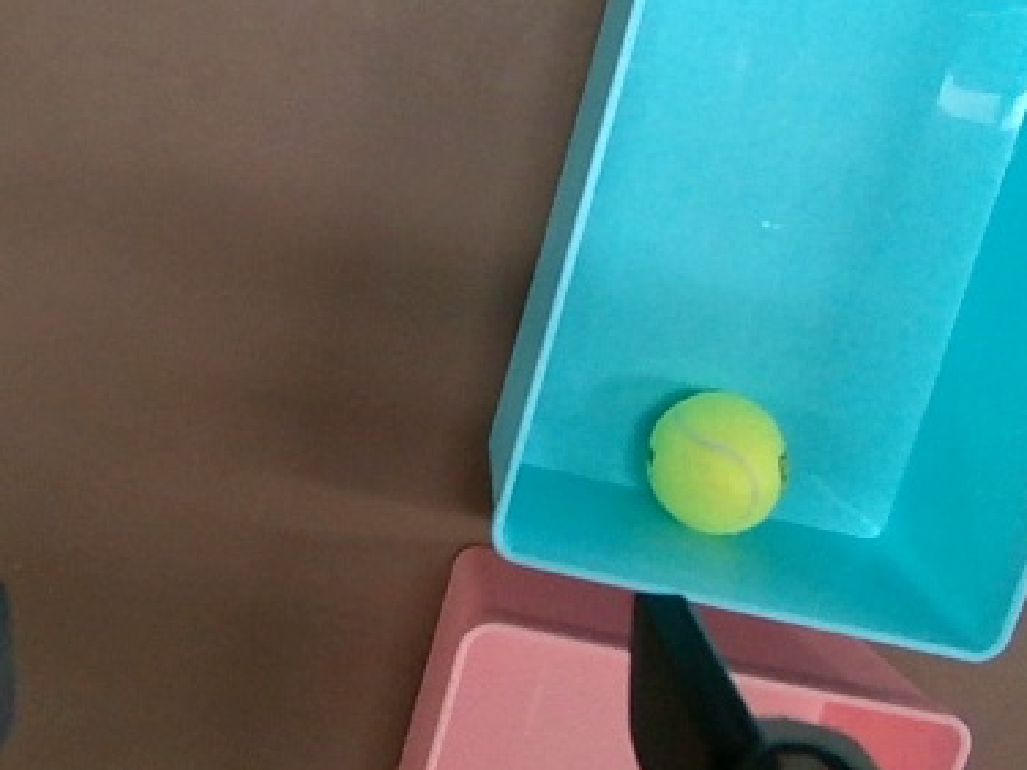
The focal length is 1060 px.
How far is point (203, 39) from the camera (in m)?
0.511
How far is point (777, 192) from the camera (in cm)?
53.3
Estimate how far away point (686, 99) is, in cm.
52.4
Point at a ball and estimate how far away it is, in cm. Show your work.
Pixel: (716, 449)
Edges: (716, 391), (716, 533)
Size in pixels = 533 - 391 = 142 px
Physical size ≈ 6.8 cm
Depth = focal length · physical size / size in pixels = 1060 · 6.8 / 142 = 50.8 cm
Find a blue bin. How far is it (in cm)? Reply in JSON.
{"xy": [894, 99], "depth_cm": 52.8}
